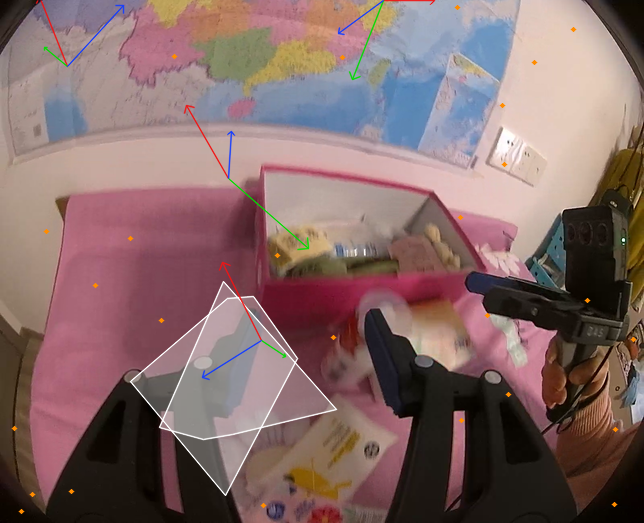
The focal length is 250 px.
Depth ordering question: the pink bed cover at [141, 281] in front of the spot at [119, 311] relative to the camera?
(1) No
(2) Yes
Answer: 1
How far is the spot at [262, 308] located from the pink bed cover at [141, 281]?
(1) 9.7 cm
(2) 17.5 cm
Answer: 2
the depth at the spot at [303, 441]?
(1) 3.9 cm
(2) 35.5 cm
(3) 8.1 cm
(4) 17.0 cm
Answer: 4
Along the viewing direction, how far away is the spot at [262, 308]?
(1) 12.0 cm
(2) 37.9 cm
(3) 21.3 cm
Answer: 3
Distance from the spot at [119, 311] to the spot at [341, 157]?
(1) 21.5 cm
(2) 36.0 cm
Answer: 2
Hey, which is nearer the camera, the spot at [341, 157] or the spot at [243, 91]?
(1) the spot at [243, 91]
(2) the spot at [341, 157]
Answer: 1
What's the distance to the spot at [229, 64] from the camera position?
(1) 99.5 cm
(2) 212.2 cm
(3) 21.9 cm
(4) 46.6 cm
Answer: 3
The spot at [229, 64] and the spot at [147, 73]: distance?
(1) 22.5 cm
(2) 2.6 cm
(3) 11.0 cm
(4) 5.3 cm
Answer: 3
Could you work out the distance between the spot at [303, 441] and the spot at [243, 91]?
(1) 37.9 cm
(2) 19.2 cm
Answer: 1
